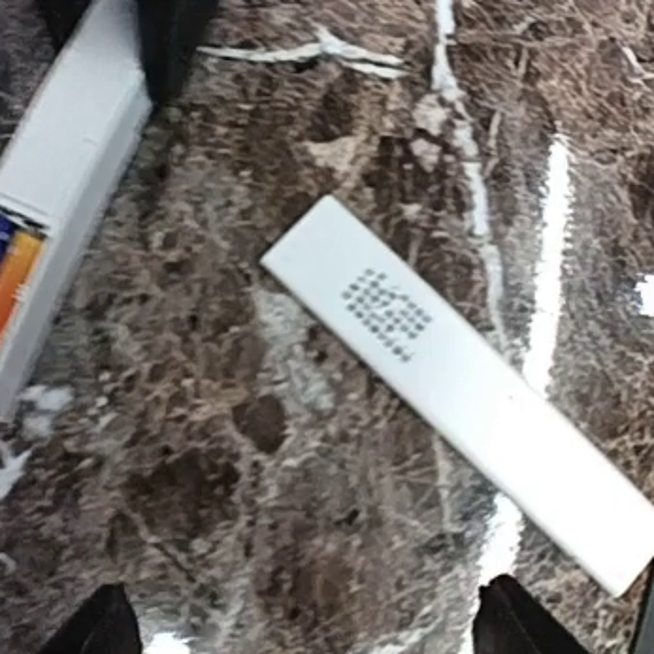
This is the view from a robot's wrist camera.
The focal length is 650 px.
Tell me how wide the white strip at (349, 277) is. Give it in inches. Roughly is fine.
~1 inch
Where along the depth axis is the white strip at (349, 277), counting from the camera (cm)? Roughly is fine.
~19 centimetres
